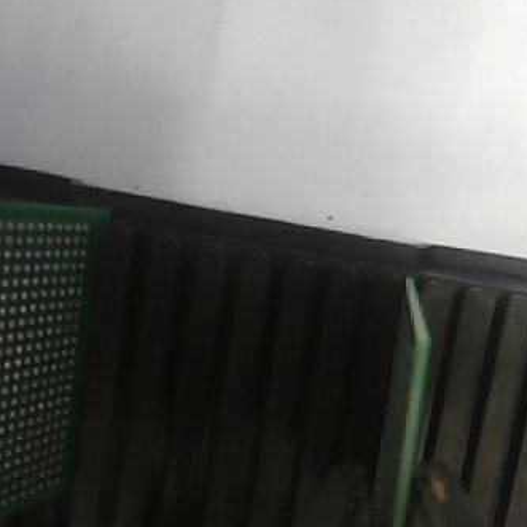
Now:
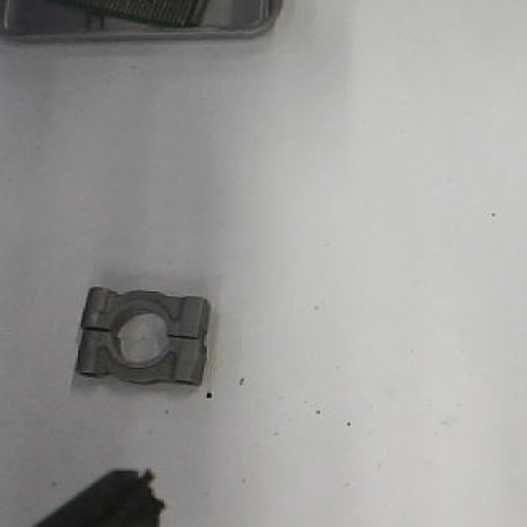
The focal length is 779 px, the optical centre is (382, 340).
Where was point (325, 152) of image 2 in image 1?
out of view
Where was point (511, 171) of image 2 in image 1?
out of view
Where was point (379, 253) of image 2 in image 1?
out of view
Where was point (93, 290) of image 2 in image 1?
out of view
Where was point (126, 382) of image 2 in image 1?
out of view
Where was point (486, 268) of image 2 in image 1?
out of view
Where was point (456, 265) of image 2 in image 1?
out of view
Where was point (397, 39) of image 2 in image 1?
out of view
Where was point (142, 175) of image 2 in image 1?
out of view
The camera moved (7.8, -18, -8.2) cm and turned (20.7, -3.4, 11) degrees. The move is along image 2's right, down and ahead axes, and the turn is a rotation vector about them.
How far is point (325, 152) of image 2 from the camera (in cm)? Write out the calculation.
In image 1: out of view, so can't triangulate
Depth ≈ 36.8 cm
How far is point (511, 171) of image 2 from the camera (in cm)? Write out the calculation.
In image 1: out of view, so can't triangulate
Depth ≈ 36.3 cm
